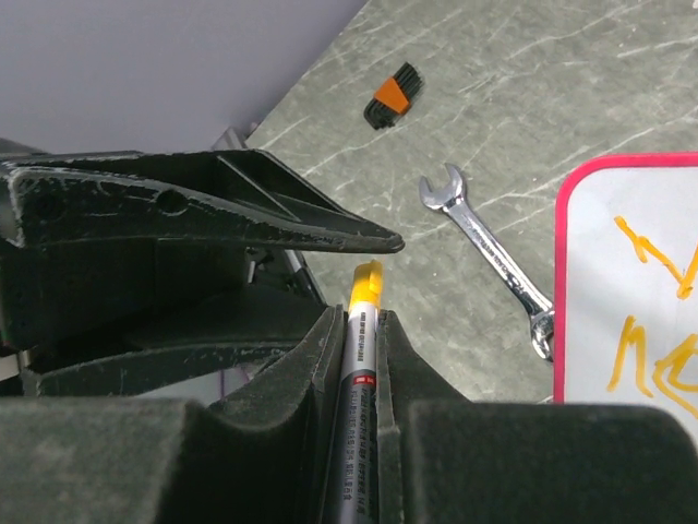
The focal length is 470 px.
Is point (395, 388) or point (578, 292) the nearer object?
point (395, 388)

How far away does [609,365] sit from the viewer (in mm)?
242

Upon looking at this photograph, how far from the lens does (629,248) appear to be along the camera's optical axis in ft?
0.716

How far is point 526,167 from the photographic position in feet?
1.384

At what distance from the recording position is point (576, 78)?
41.2 cm

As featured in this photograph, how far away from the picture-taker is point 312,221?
17.5cm

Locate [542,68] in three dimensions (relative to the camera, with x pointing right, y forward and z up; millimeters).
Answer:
(184, 434, 183)

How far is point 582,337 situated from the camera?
246 mm

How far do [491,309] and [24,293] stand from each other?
0.347 meters

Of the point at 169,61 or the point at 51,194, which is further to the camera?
the point at 169,61

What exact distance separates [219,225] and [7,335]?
0.232 feet

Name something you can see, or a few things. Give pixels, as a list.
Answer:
- pen (359, 384)

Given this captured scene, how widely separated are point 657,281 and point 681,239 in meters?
0.023

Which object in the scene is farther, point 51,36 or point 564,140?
point 51,36

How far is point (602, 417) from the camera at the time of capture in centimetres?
3.2

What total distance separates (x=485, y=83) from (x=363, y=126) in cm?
14.9

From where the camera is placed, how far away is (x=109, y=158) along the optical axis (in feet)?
0.509

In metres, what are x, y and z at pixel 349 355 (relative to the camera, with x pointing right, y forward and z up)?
(0.000, 0.107, -0.021)
